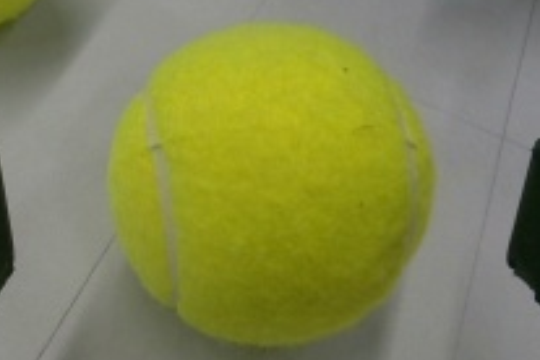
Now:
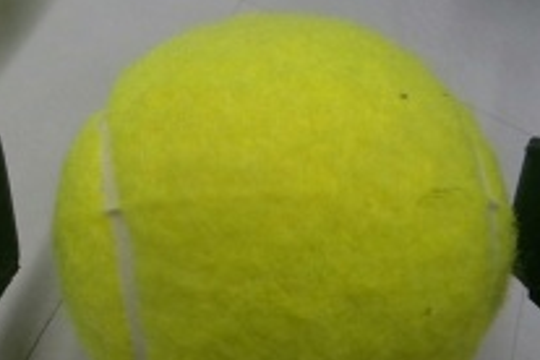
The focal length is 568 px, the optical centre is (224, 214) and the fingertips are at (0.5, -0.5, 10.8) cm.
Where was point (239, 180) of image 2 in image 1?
[236, 118]
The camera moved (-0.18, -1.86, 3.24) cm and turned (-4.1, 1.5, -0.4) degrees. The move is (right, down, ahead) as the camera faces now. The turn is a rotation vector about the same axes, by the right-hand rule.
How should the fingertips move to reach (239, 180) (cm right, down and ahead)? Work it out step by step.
In image 1: (236, 118)
Lens distortion: small
Corrected for the turn = (236, 118) rotated by (4.1, -1.5, 0.4) degrees = (222, 76)
Shift in y = 76 - 180 = -104 px
Pixels from centre = 76 - 214 = -138 px
Depth = (focal length * move down - pixels from centre * move ahead) / shift = (568 * (-1.86) - (-138) * 3.24) / (-104) = (-1056.48 - (-447.12)) / (-104) = -609.36 / (-104) = 5.9 cm
Right of the camera = (x - centre x) * depth / focal length = (239 - 224) * 5.9 / 568 = 0.2 cm
Down from the camera = (y - centre y) * depth / focal length = (180 - 214) * 5.9 / 568 = -0.4 cm
Offset = (right, down, depth) - fingertips = (0.2, -0.4, 5.9) - (0.5, -0.5, 10.8) = (-0.3, 0.1, -4.9) cm
Between the fingers? maybe
